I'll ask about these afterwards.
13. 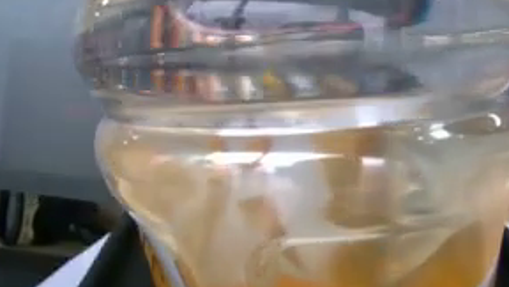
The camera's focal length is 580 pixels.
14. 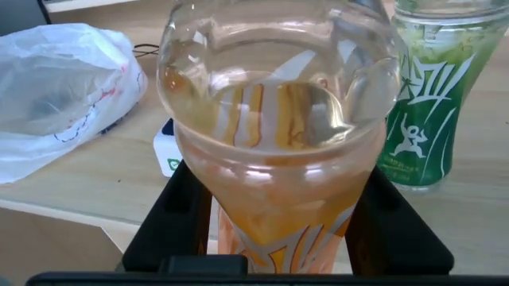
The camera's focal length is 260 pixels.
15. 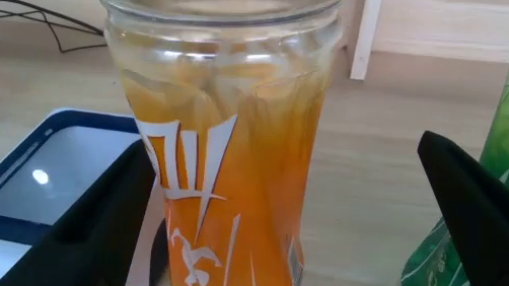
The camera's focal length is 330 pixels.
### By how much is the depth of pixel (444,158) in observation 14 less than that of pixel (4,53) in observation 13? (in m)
0.182

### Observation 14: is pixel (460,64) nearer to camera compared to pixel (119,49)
yep

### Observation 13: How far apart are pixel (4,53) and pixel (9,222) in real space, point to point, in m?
0.210

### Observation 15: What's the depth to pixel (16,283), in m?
0.064

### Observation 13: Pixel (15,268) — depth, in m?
0.476

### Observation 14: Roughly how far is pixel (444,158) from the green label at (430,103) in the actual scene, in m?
0.061

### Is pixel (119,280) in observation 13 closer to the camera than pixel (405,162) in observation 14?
yep

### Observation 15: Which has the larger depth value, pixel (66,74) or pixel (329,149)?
pixel (66,74)

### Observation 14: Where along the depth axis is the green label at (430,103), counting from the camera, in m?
0.184

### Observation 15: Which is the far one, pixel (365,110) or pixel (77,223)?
pixel (365,110)

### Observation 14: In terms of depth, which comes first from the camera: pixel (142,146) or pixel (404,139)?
pixel (404,139)

